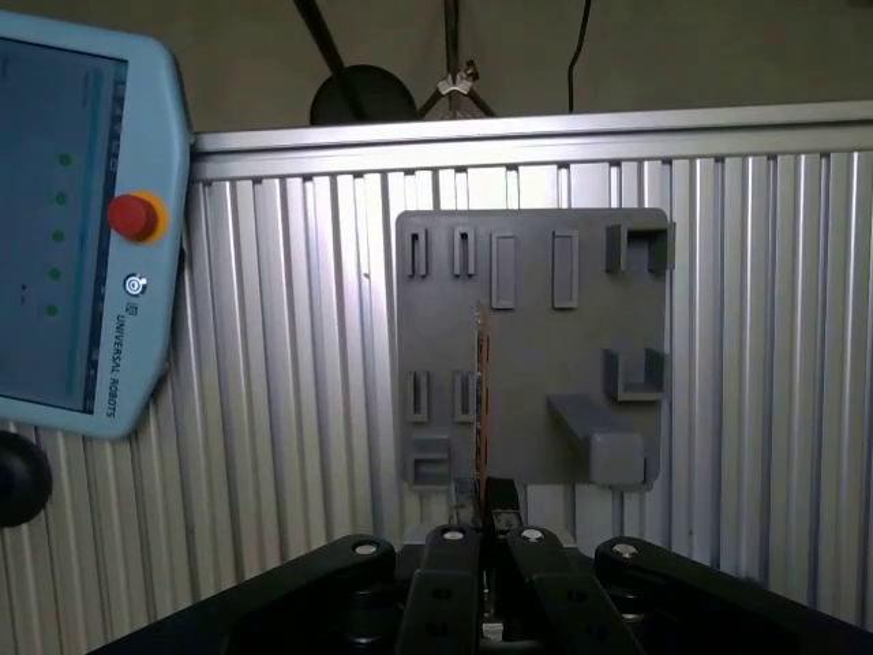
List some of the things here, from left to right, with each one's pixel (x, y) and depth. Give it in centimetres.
1. black round knob: [25, 470], 43.8 cm
2. blue tablet controller: [94, 131], 37.8 cm
3. black round stand base: [383, 97], 116.2 cm
4. gray plastic block: [428, 460], 41.5 cm
5. gray plastic block: [574, 299], 40.3 cm
6. gray plastic block: [613, 453], 28.6 cm
7. gray plastic block: [618, 386], 38.3 cm
8. gray plastic block: [656, 242], 39.2 cm

